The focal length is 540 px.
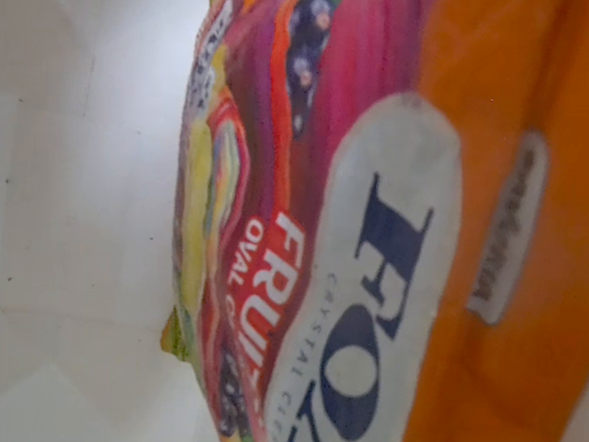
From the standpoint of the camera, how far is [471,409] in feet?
0.23

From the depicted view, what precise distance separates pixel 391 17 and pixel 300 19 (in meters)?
0.02

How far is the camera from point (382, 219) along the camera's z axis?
0.08 meters

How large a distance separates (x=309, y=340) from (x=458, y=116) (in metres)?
0.04

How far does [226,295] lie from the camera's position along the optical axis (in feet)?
0.36

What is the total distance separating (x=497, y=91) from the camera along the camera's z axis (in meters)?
0.06

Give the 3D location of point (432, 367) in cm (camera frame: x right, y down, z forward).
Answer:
(1.9, 1.9, 7.1)

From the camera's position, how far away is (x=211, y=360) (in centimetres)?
12.6

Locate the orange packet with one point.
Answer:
[527,234]

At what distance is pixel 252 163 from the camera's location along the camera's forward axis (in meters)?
0.10

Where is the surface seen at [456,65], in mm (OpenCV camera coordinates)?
(20, -17, 65)

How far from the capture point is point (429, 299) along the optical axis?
7.0 cm

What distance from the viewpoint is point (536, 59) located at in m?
0.06
